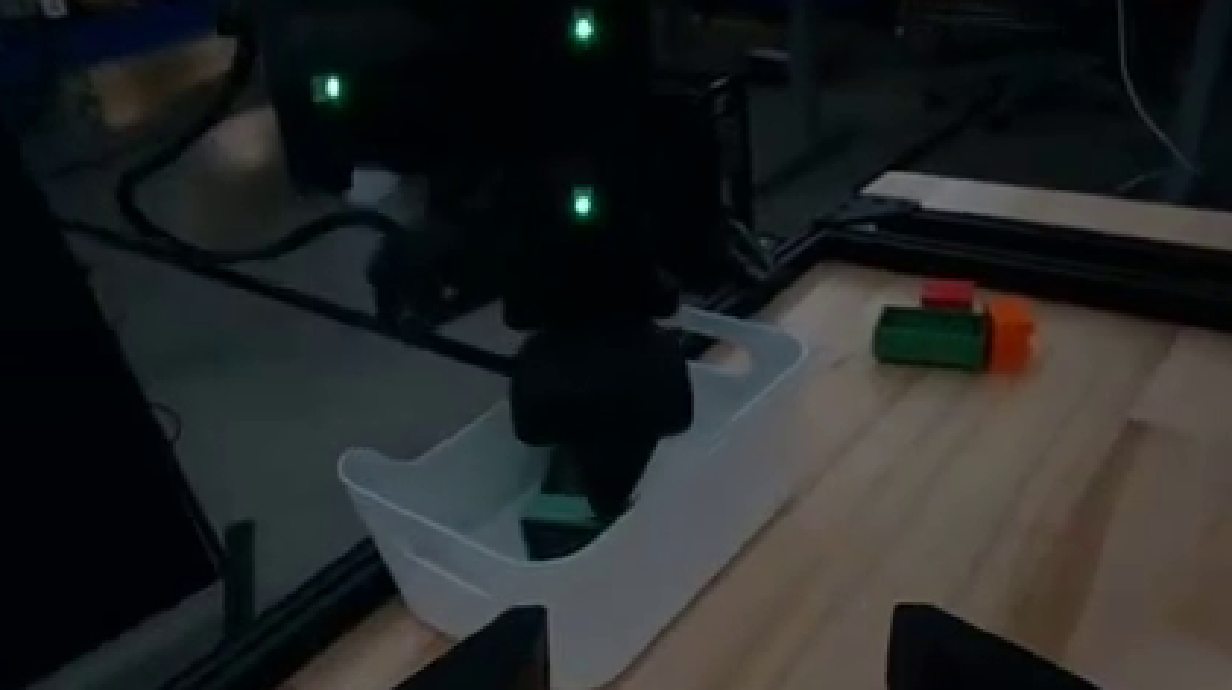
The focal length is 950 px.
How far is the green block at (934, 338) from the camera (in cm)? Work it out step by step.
True span ≈ 6.4 cm
Opposite edges: (875, 333), (986, 343)
Span in the image = √((986 − 875)² + (343 − 333)²) = 111 px
Depth = focal length × true span / span in the image = 950 × 6.4 / 111 = 54.8 cm
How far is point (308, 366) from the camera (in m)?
2.566
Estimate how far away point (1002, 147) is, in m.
3.216
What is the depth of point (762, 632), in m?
0.414
